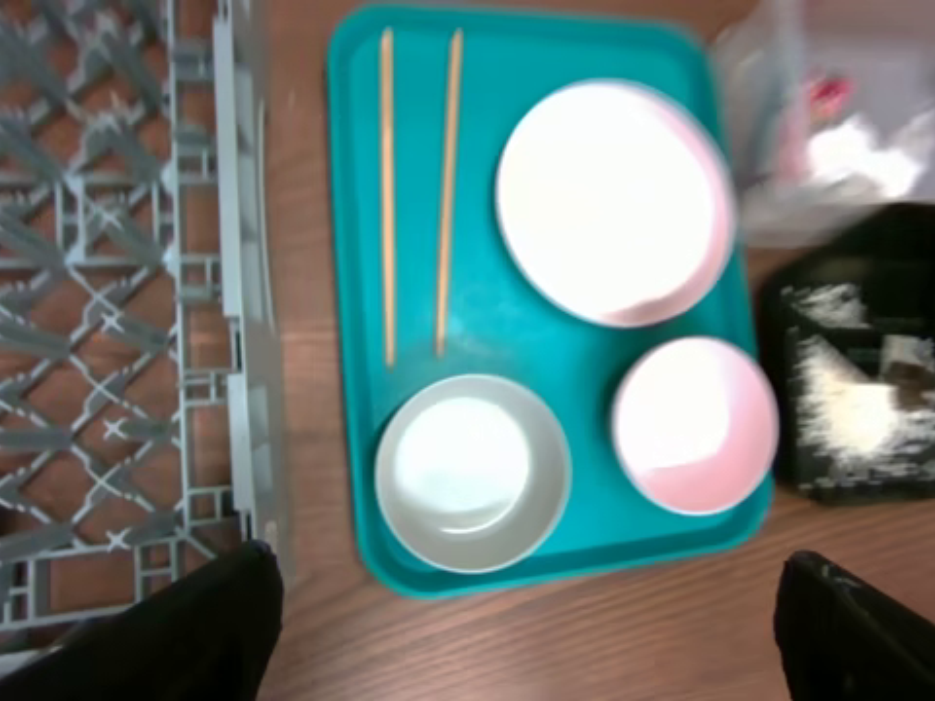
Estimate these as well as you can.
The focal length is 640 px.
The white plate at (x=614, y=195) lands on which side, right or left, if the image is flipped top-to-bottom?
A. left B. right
B

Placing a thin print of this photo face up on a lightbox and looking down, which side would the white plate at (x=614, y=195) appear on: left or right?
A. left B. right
B

